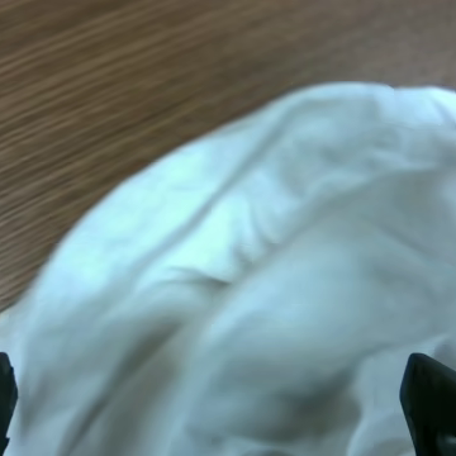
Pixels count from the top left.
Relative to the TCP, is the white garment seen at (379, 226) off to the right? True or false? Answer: True.
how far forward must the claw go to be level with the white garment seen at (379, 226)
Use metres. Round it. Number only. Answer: 0.06
